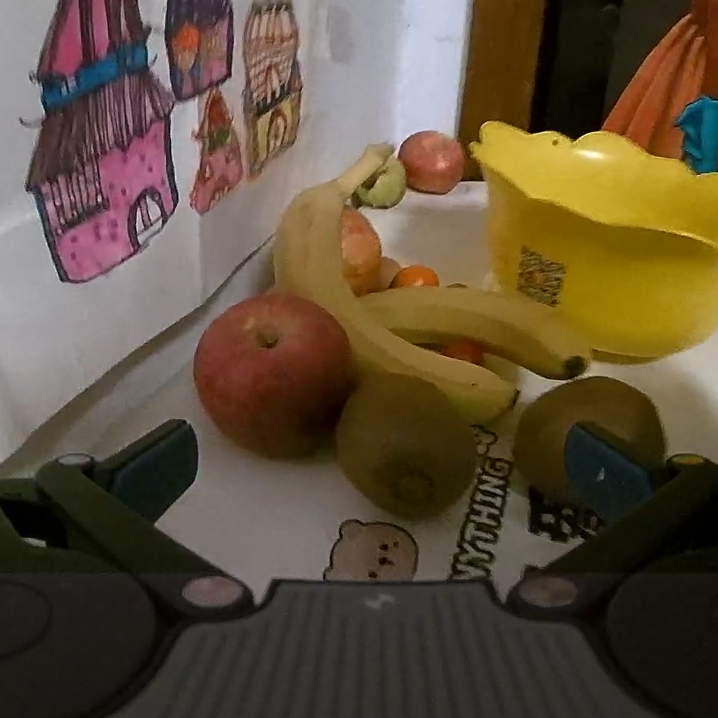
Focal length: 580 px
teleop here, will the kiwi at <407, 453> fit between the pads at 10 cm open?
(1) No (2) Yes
(2)
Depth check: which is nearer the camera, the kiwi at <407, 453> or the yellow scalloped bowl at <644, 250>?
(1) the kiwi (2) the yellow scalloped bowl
(1)
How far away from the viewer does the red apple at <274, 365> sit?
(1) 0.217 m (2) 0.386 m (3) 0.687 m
(1)
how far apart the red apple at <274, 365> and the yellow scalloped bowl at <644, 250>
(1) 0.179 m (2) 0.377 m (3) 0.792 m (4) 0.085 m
(1)
